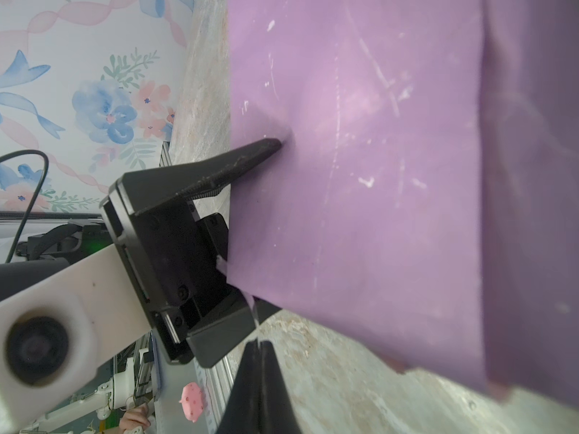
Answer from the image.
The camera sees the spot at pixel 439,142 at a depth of 5.6cm.
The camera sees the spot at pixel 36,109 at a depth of 46.5cm.
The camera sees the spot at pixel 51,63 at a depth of 43.7cm.
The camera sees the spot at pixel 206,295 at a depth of 14.4cm.
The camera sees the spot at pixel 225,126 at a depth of 33.9cm.
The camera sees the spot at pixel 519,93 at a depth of 5.0cm.
